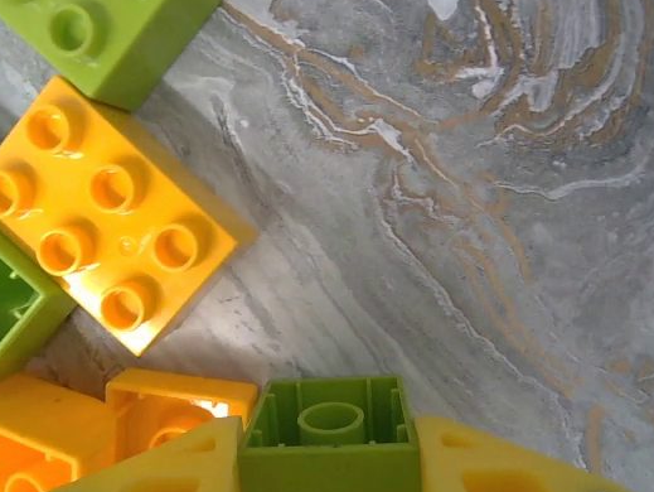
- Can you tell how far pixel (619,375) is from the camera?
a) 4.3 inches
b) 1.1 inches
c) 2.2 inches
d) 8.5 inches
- a) 4.3 inches
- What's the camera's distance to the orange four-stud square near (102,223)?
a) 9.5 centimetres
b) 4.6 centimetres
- a) 9.5 centimetres
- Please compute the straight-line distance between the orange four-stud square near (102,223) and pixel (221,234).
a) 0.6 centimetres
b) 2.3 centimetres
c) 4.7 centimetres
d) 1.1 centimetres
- b) 2.3 centimetres
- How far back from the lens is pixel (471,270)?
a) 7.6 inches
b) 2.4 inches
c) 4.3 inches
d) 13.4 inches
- c) 4.3 inches
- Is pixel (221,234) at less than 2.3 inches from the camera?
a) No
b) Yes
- a) No
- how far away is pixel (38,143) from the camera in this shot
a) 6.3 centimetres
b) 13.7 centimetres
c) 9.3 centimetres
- c) 9.3 centimetres
